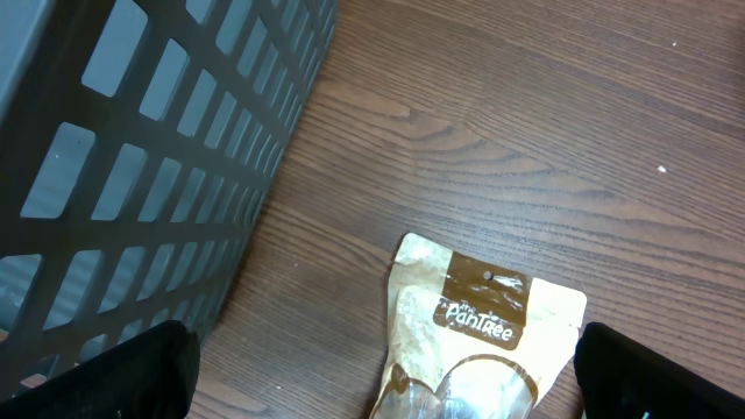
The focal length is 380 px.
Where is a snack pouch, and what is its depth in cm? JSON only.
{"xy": [484, 321], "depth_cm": 30.0}
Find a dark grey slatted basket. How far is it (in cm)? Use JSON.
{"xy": [156, 86], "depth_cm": 12.3}
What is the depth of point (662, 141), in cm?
32.5
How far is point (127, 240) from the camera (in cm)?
13.9
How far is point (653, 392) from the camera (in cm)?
6.6
